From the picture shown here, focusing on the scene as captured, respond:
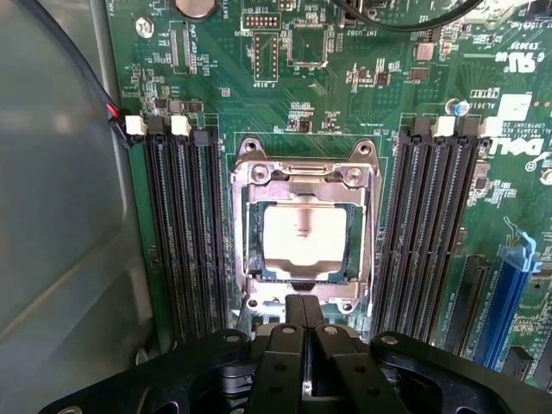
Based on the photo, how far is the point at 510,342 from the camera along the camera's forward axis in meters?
0.208

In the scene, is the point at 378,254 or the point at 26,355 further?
the point at 378,254

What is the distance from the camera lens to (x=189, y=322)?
0.211m

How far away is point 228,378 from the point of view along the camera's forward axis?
3.81 inches

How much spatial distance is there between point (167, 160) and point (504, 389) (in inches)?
6.08

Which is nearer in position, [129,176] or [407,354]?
[407,354]

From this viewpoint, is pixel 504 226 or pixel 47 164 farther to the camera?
pixel 504 226

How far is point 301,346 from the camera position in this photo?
0.099 metres

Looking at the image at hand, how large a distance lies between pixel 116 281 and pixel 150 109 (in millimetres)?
88

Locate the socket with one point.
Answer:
[243,185]

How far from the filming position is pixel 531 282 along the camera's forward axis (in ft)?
0.625

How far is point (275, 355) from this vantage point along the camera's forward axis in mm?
91

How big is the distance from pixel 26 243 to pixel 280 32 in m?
0.129

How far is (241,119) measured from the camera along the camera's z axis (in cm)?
16.4

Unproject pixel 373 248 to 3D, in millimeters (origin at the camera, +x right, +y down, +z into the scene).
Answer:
(53, 21, 184)

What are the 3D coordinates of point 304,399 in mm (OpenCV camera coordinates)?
(7, 44, 79)

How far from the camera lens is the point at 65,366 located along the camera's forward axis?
13.5 cm

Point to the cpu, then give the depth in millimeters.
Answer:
[306, 237], 177 millimeters

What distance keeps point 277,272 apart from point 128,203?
0.286 ft
